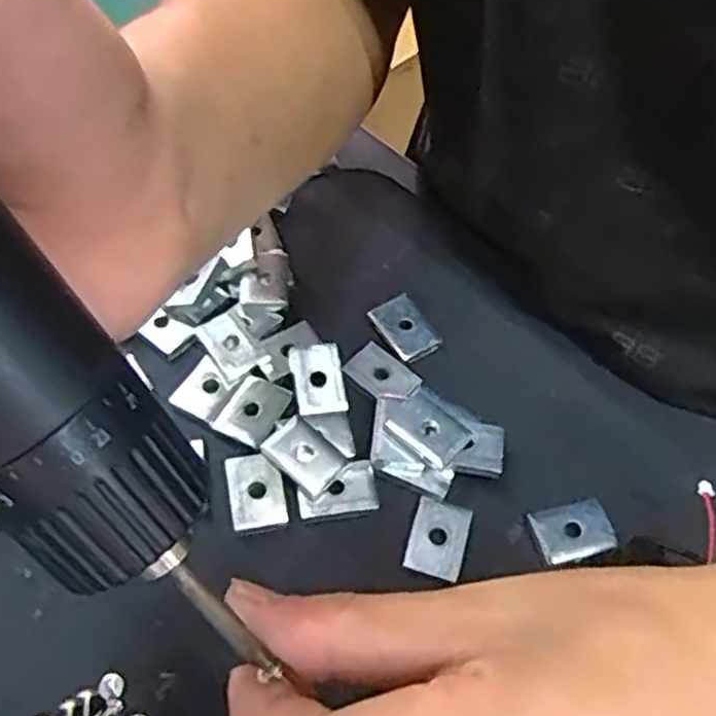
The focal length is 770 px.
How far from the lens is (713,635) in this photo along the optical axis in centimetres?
15.2

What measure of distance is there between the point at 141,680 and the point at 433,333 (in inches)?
6.62

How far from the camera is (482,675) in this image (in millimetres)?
134

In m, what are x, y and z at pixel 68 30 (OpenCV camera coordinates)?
(-0.047, -0.053, 0.125)

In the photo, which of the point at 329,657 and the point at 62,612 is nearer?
the point at 329,657

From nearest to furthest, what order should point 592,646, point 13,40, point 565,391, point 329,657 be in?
point 13,40 < point 592,646 < point 329,657 < point 565,391

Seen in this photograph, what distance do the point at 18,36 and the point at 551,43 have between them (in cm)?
16.1

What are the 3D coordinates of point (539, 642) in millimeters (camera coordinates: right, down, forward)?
(34, 53, 144)

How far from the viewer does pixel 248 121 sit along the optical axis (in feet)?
0.661

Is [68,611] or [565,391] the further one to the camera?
[565,391]

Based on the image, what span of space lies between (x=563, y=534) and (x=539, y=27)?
170 millimetres

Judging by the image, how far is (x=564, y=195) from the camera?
0.272 metres

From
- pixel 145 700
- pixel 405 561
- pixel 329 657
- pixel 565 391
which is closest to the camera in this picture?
pixel 329 657

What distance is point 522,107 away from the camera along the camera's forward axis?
254mm

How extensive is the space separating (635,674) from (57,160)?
5.24 inches

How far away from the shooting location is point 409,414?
0.947 ft

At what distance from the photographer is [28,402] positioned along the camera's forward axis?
12.0 cm

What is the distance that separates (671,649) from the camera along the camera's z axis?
143 millimetres

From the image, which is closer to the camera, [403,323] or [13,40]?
[13,40]

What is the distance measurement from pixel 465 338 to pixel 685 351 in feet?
0.286

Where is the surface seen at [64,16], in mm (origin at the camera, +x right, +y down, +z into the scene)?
(-47, -55, 124)

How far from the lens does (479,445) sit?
287 millimetres
